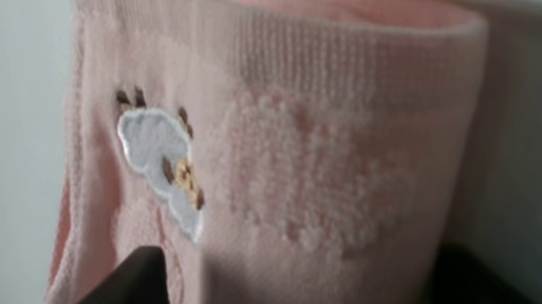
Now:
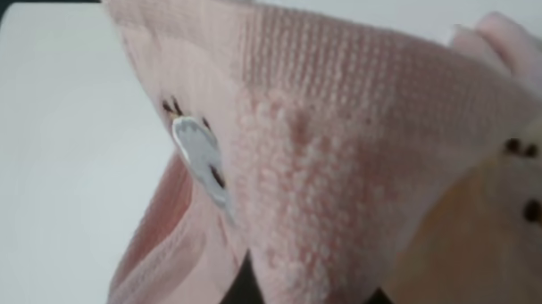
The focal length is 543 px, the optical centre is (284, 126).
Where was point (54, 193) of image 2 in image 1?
out of view
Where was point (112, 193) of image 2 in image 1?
out of view
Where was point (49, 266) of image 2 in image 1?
out of view
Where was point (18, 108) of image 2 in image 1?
out of view
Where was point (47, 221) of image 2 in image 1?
out of view
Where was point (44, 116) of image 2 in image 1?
out of view
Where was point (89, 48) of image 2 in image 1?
out of view
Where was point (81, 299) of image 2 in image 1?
out of view
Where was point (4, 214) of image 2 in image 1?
out of view
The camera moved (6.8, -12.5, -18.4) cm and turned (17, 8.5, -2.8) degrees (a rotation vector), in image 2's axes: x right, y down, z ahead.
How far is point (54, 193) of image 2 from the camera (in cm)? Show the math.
Same point in image 1: out of view, so can't triangulate
Depth by eye ≈ 39.1 cm
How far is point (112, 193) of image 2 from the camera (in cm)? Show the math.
Same point in image 1: out of view, so can't triangulate
Depth by eye ≈ 34.4 cm
